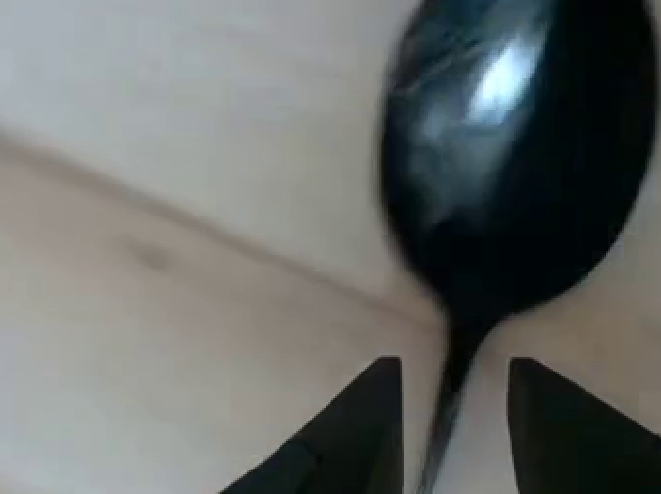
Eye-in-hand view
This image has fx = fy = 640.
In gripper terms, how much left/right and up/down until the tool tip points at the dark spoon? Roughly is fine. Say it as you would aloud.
Right: one centimetre, up: five centimetres

